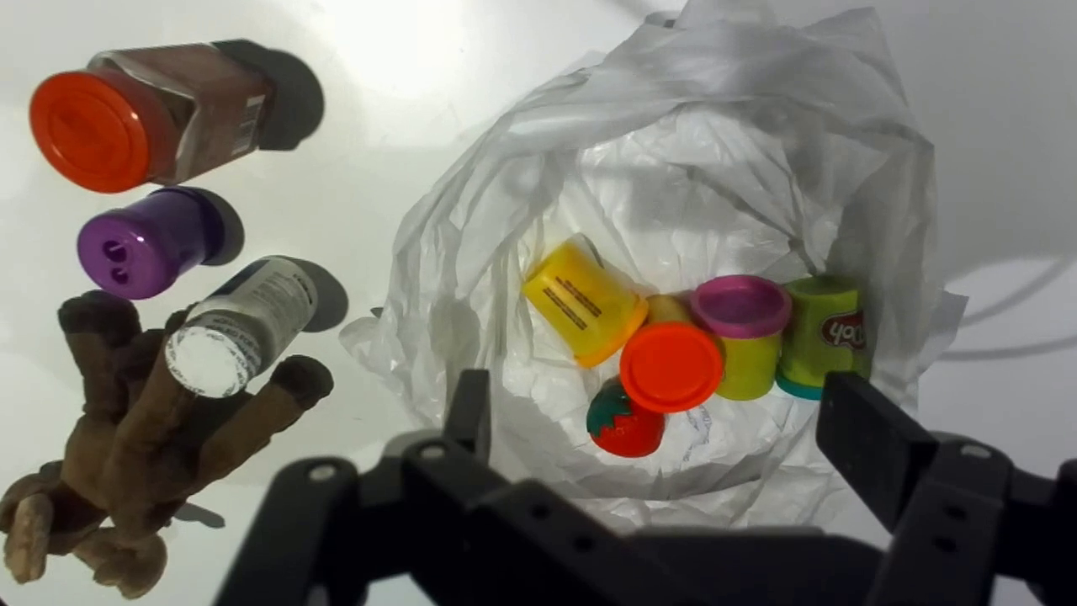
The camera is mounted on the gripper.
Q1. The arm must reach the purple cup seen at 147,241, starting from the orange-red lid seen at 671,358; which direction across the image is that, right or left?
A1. Left.

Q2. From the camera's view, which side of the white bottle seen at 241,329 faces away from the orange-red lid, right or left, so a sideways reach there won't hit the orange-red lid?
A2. Left.

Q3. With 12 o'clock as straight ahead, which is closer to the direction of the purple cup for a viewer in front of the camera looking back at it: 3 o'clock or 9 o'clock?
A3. 3 o'clock.

